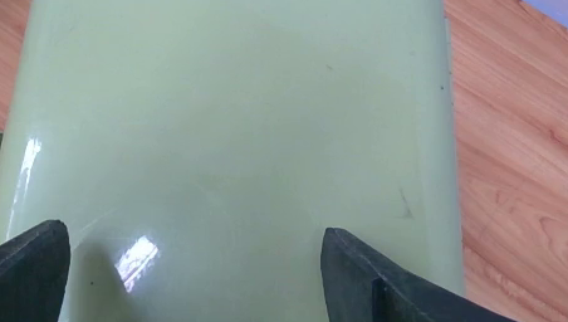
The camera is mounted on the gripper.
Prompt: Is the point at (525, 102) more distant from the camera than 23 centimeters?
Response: yes

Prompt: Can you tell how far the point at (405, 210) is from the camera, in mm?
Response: 165 millimeters

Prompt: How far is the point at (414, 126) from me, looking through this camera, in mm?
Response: 173 millimeters

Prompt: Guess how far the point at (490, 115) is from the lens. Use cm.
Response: 41.1 centimeters

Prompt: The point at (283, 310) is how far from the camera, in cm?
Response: 15.3 centimeters

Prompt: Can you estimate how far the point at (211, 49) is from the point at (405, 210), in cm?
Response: 7.9 centimeters

